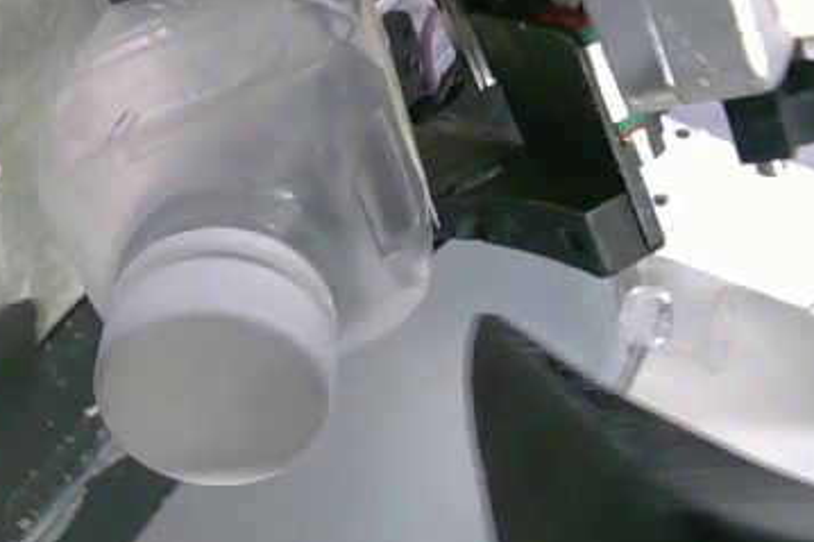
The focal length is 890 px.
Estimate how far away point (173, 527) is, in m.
0.454
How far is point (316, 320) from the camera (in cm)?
14.3
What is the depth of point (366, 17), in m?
0.191
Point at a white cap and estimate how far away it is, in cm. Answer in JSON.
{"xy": [218, 339], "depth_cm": 13.7}
